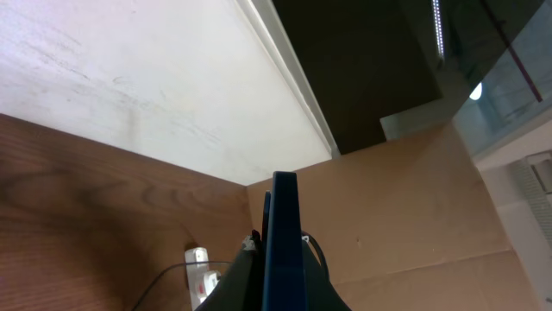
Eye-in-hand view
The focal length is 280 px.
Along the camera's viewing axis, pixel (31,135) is 40 cm out.
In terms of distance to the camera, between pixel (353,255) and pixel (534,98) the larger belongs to pixel (534,98).
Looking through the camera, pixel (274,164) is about 91 cm away.
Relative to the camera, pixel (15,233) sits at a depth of 35 cm.
